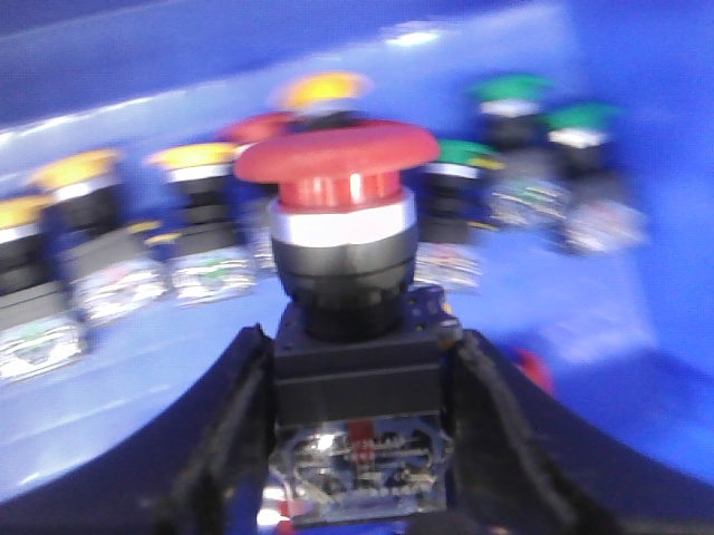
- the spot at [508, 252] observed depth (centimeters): 31.3
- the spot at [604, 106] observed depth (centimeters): 29.1
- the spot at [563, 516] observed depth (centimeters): 6.4
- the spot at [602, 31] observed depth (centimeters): 27.5
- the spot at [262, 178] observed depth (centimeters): 9.5
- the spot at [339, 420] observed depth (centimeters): 10.3
